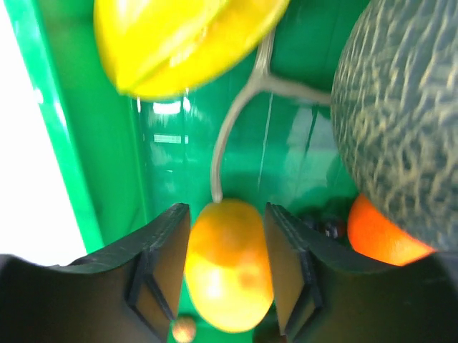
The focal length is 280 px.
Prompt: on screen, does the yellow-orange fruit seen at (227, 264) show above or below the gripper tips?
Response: Below.

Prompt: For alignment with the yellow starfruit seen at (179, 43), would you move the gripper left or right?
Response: Left.

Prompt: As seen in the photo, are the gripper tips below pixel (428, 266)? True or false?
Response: False.

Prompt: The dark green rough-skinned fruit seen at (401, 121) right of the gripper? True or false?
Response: True.

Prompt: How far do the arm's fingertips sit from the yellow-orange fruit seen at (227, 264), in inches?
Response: 1.3 inches.

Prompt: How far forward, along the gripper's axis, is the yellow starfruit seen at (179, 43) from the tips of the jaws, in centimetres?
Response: 1.6 centimetres.

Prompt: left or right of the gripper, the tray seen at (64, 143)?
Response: Left.

